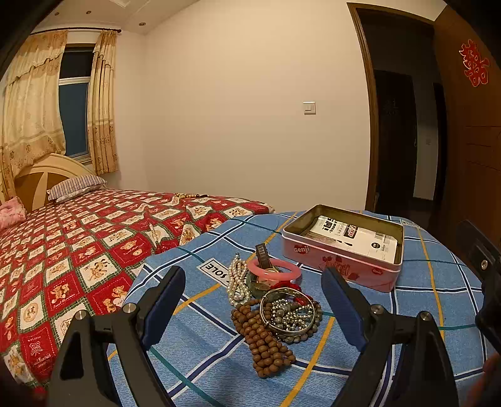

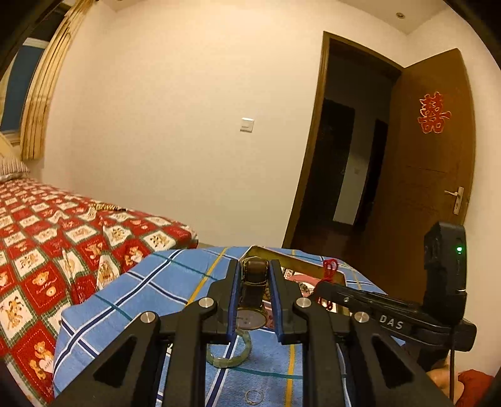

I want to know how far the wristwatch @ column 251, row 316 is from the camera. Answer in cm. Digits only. 11.8
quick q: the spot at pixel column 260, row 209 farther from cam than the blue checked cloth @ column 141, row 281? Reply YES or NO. YES
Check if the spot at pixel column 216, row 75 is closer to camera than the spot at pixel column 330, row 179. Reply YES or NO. YES
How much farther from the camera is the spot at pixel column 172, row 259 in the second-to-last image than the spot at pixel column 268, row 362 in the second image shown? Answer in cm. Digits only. 9.5
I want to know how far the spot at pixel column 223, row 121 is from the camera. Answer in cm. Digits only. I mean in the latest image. 123.4
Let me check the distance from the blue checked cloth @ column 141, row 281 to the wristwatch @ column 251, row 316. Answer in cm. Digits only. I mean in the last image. 22.0
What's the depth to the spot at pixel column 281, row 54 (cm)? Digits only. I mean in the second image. 105.1
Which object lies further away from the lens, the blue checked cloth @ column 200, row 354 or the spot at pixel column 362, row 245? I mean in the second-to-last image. spot at pixel column 362, row 245
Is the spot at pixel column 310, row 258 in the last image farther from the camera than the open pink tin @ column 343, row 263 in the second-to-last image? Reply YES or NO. YES
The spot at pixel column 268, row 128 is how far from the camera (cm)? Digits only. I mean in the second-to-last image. 135.5
